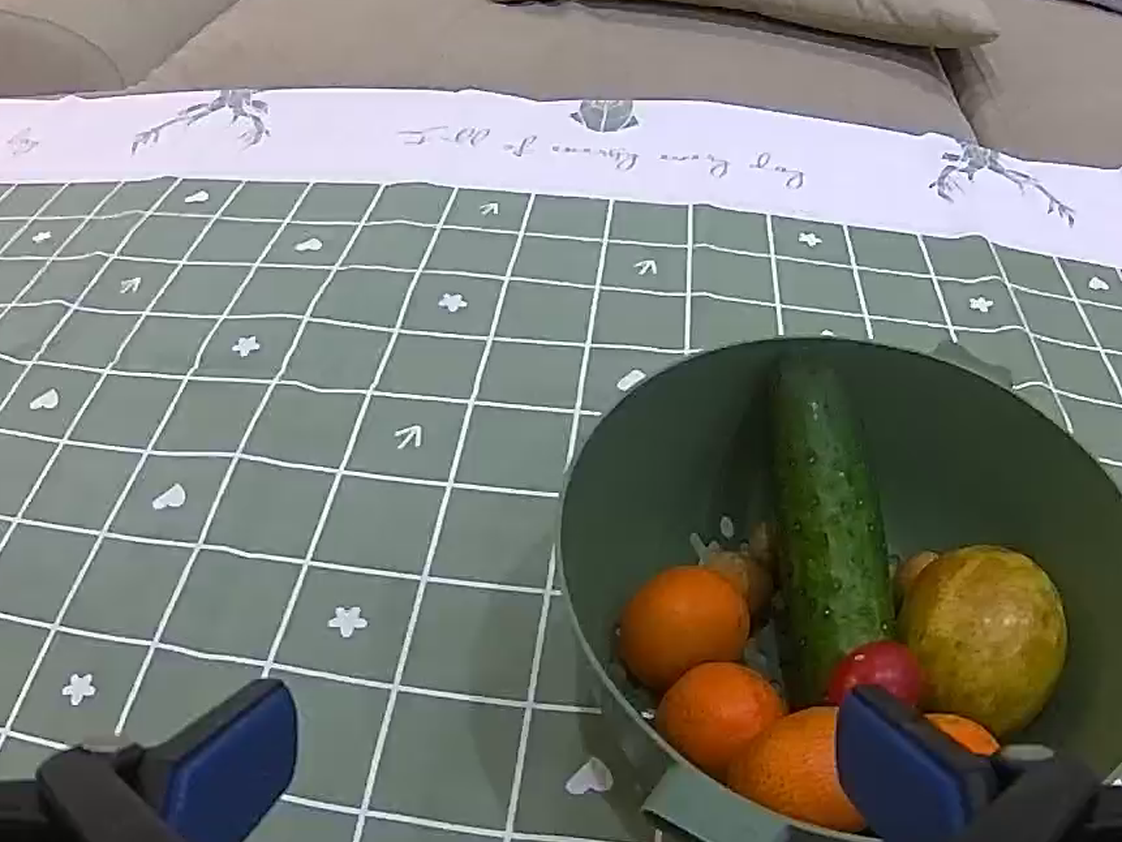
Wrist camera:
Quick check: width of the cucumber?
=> approximately 0.035 meters
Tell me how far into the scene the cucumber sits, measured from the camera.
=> approximately 0.309 meters
